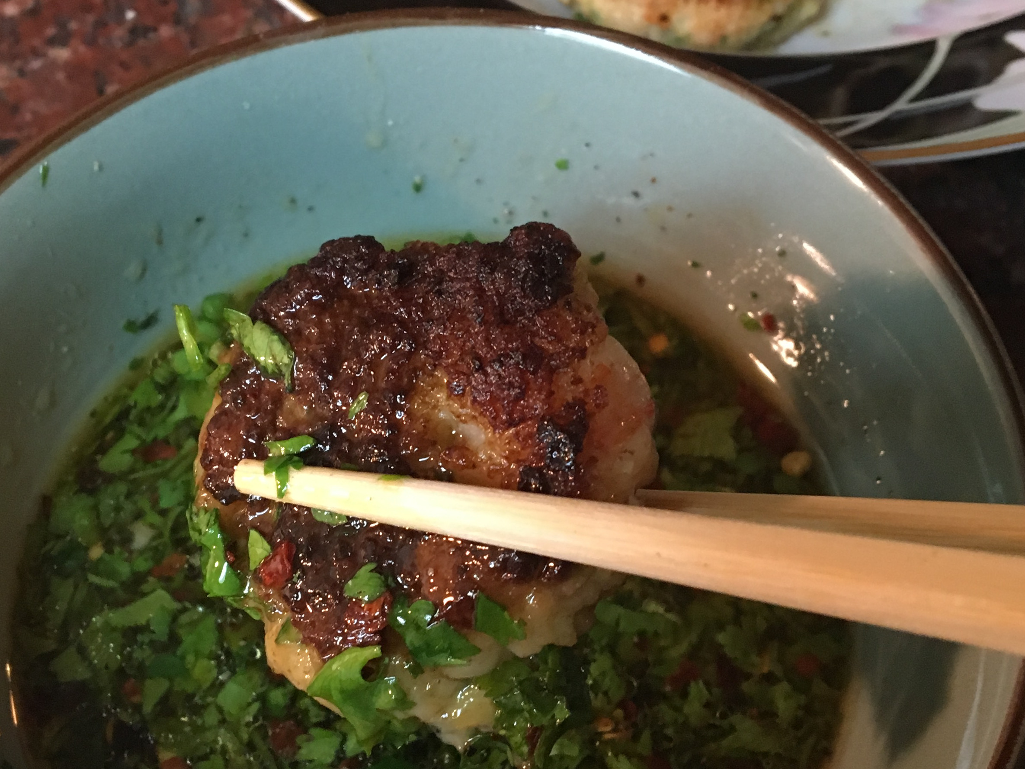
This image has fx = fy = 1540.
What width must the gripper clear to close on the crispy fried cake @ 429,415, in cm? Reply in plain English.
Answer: A grasp on the crispy fried cake @ 429,415 requires a jaw opening of about 6.3 cm.
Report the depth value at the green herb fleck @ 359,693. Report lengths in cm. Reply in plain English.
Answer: In camera coordinates, the green herb fleck @ 359,693 has a depth of 18.6 cm.
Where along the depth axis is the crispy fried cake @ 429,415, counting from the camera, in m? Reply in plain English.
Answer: From the lens, the crispy fried cake @ 429,415 is about 0.191 m away.
